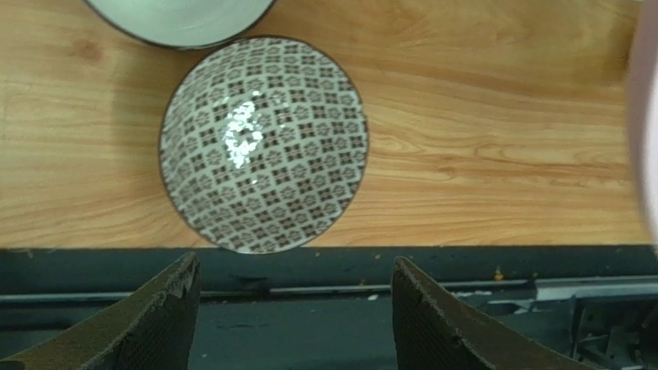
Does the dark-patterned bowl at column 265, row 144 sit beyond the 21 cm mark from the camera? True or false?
true
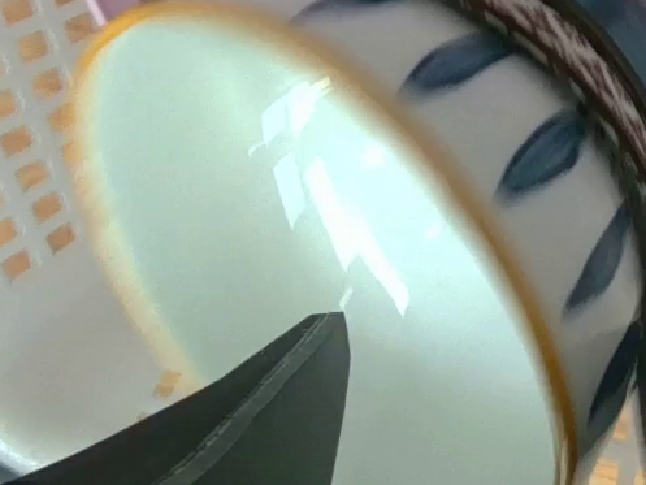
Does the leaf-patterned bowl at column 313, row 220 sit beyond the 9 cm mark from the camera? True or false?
true
